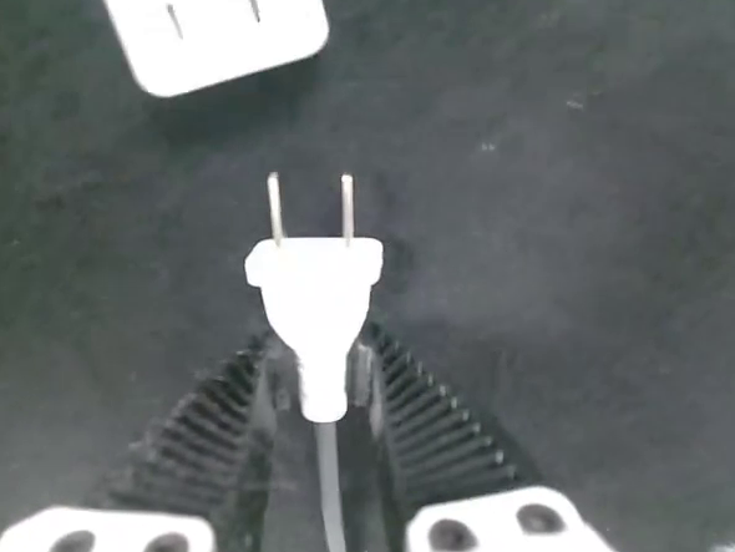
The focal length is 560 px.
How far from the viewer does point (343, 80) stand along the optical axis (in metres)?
0.104

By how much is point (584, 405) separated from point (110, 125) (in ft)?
0.394

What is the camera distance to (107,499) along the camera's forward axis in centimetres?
7.6

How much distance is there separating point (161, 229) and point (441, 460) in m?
0.070

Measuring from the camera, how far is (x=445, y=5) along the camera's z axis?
0.100 m

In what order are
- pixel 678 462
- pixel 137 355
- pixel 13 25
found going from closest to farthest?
pixel 13 25, pixel 137 355, pixel 678 462

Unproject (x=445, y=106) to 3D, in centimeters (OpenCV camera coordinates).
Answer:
(1.5, -3.2, 10.7)

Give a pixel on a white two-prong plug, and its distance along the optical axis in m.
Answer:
(312, 283), 0.111 m

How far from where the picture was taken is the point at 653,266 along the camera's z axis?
0.403 feet

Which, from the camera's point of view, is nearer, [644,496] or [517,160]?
[517,160]

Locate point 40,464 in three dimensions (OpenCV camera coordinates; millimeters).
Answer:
(-78, 45, 135)

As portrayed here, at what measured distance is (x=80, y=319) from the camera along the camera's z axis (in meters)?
0.121

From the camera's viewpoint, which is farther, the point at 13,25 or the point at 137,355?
the point at 137,355

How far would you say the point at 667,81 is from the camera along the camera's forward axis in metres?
0.107

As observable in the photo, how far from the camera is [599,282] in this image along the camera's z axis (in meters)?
0.124

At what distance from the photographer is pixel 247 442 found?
0.088 metres

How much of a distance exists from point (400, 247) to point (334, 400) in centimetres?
3.4
